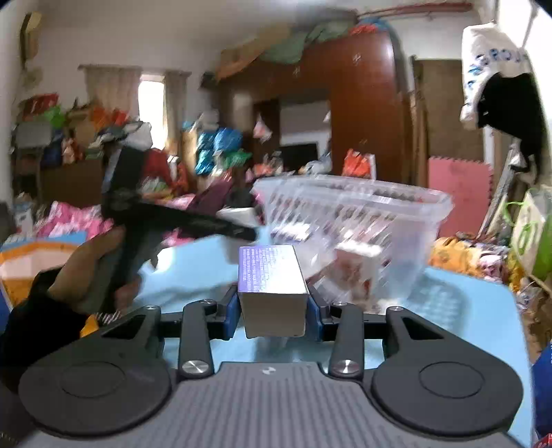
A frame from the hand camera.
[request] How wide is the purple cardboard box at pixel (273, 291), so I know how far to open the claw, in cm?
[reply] 3.4cm
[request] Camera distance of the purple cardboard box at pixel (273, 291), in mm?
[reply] 123mm
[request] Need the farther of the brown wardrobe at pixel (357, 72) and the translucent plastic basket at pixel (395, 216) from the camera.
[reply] the brown wardrobe
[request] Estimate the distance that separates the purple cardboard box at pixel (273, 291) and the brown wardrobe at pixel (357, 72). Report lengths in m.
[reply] 2.800m
